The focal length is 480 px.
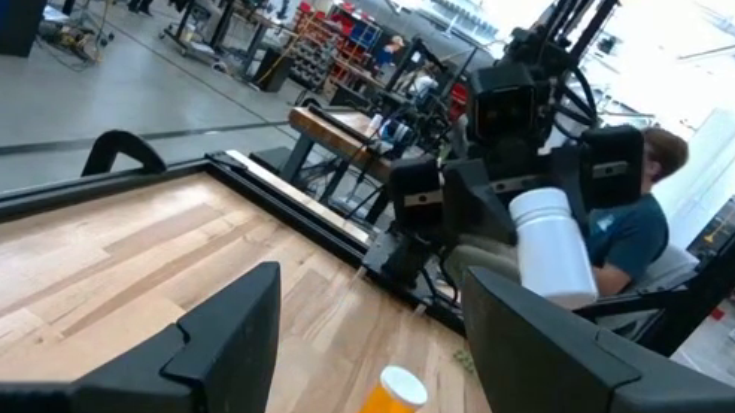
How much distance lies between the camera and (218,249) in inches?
24.03

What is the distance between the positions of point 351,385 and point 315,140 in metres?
1.545

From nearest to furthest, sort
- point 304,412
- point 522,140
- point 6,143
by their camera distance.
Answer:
point 522,140 < point 304,412 < point 6,143

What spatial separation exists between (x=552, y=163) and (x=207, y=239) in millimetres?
435

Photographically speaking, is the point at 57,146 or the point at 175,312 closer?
the point at 175,312

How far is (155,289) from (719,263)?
685 millimetres

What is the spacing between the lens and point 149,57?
16.941 ft

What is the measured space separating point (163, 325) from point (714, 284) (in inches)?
26.46

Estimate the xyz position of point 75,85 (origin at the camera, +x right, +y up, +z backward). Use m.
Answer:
(-2.205, 0.911, -3.471)

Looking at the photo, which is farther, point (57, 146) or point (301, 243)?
point (57, 146)

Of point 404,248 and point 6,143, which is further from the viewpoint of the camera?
point 6,143

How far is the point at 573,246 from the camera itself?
0.297 m

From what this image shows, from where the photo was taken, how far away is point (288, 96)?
558.2cm

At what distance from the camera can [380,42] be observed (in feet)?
16.112

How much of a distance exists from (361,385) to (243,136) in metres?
4.152

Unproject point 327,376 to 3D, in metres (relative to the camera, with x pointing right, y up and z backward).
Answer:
(-0.043, -0.177, -0.501)

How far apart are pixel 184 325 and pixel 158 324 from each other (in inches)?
16.07

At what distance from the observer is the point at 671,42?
15.503 ft

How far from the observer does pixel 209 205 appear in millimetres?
713

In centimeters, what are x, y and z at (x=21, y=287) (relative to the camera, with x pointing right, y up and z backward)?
(-29.1, -6.8, -38.3)

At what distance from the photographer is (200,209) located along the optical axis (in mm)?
680

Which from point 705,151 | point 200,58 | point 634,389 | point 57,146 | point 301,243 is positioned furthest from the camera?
point 200,58

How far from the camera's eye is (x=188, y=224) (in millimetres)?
625
